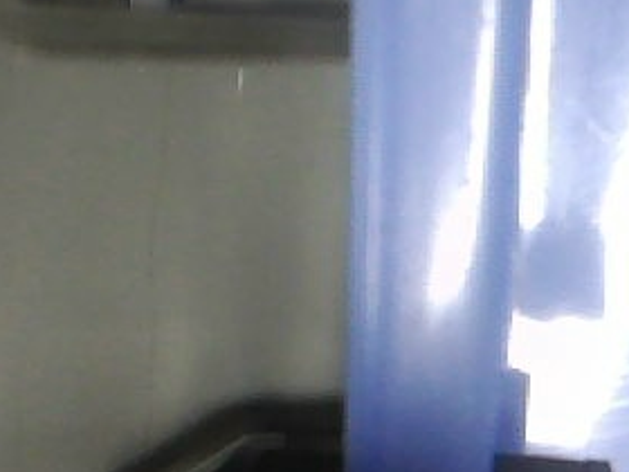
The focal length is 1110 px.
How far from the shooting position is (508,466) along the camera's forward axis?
10.3cm

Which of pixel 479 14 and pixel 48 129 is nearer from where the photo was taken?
pixel 479 14

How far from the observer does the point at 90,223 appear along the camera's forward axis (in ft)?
3.348

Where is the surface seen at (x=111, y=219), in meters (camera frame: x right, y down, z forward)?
(-0.182, -0.015, 1.023)

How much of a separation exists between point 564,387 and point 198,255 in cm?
88.9

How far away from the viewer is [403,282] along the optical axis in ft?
0.322

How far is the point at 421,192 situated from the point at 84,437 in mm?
935

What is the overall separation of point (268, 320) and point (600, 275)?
0.900 meters

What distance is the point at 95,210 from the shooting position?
102.5 cm

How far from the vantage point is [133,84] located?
3.464ft

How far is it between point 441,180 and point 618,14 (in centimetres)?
5.1

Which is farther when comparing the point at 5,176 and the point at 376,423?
the point at 5,176

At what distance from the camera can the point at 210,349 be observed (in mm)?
1022

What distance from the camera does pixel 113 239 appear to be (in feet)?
3.334

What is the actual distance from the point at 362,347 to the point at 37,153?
975 mm

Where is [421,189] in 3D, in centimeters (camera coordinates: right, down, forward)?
(0.9, -0.4, 9.7)

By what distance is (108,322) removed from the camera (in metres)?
0.997

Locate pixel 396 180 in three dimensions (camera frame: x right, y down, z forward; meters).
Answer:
(0.007, -0.005, 0.098)

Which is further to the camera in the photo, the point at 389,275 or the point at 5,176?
the point at 5,176

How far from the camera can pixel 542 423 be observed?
0.491 ft

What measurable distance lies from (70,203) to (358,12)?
953mm
